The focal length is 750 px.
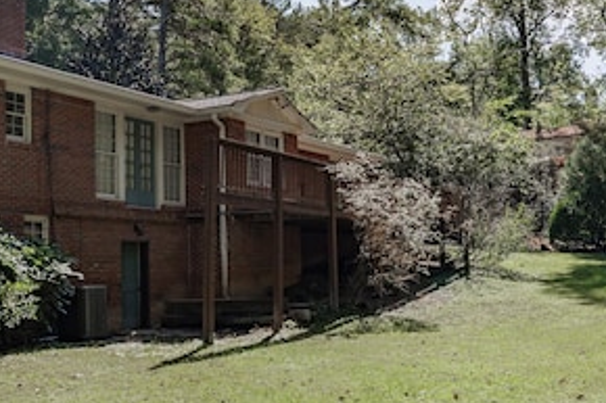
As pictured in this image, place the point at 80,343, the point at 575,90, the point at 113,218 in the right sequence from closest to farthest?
1. the point at 80,343
2. the point at 113,218
3. the point at 575,90

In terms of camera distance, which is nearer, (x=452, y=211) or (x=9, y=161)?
(x=9, y=161)

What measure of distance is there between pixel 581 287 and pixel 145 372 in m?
12.7

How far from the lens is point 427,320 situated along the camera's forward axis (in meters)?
14.6

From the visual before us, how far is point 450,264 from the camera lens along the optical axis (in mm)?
20796

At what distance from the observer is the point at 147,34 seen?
3434cm

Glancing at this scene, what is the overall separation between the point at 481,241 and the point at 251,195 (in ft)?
26.1

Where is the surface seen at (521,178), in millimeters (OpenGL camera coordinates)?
(6053, 646, -21511)

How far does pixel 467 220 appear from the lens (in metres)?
19.3

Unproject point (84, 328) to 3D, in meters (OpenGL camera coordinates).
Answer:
(-3.71, -2.16, -12.52)

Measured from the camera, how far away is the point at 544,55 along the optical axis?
37121mm

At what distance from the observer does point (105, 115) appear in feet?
48.4

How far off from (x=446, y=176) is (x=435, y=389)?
443 inches

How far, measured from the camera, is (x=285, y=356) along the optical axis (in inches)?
418

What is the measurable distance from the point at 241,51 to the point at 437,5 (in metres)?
9.24

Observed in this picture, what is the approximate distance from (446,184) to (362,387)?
445 inches

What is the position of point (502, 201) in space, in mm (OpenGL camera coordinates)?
(5208, 4, -20232)

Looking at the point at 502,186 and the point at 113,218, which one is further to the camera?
the point at 502,186

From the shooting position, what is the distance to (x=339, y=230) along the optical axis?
20452 millimetres

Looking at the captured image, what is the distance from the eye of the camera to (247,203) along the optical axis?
536 inches

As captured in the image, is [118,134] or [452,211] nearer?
[118,134]

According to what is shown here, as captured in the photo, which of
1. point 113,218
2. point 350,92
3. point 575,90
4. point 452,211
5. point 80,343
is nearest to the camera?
point 80,343

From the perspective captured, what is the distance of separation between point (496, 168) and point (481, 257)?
8.21ft
